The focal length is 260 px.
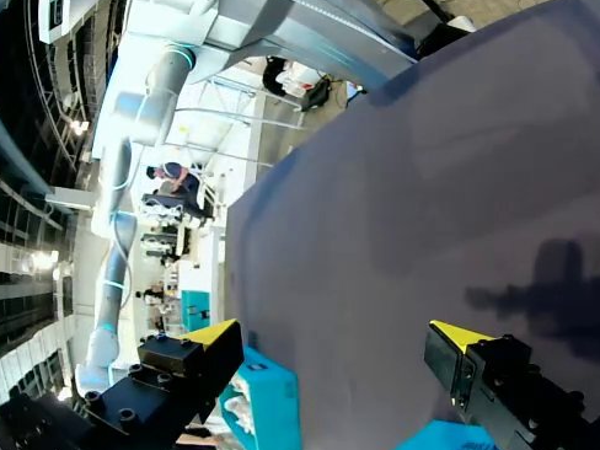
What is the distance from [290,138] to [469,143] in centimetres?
238.1

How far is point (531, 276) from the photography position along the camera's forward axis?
218 mm

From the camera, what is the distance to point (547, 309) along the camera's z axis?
19.0 centimetres

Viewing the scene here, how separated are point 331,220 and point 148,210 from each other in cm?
414.3

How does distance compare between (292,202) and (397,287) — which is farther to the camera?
(292,202)

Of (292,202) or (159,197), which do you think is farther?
(159,197)

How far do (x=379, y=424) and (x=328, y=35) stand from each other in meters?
0.978

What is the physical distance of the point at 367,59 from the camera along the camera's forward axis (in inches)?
27.72

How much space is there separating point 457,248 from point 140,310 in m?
8.173

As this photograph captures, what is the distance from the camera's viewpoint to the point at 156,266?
20.718 feet

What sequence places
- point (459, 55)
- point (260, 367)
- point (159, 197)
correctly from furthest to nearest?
point (159, 197) → point (260, 367) → point (459, 55)

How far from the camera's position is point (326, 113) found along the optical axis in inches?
80.89

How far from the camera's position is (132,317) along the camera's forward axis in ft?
19.814

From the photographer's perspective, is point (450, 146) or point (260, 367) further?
point (260, 367)

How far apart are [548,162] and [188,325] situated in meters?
1.897

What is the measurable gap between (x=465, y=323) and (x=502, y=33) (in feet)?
1.587

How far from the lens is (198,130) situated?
147.94 inches

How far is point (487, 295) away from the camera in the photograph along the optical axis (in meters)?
0.268

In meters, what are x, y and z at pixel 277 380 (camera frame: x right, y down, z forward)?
(-0.070, 0.397, 0.583)

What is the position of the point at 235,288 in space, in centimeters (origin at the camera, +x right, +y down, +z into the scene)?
(-28.3, 27.0, 108.1)

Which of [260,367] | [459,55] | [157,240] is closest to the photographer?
[459,55]

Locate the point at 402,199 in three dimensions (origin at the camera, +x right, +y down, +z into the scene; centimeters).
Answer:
(17.3, -4.3, 41.5)

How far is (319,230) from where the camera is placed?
1.995ft
